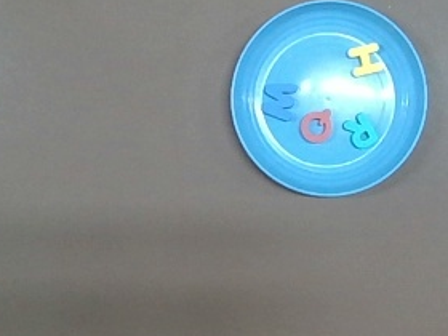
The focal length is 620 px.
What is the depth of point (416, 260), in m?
0.653
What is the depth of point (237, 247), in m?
0.657
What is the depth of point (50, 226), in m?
0.661
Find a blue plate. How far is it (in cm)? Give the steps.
Position in the image: (301, 160)
Endpoints: (229, 99), (428, 99)
Size in pixels = 428 - 229 = 199 px
Real size: about 20.0 cm
Distance from the camera = focal length * real size / size in pixels = 620 * 20.0 / 199 = 62.3 cm
